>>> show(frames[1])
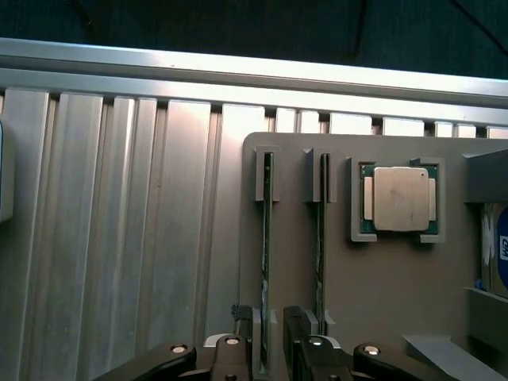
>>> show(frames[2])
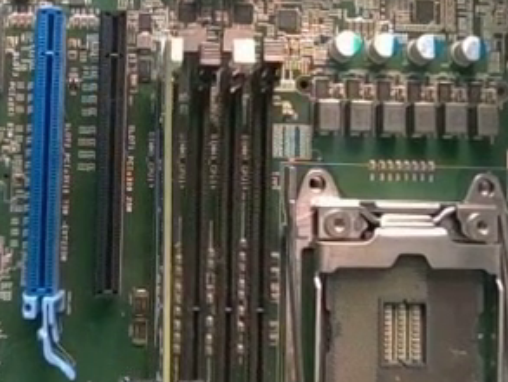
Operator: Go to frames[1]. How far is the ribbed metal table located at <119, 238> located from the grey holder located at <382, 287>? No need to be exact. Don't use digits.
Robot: seven inches
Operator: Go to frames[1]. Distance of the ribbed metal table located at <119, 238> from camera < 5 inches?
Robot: no
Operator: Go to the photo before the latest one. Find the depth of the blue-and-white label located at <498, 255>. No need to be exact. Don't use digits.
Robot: eight inches
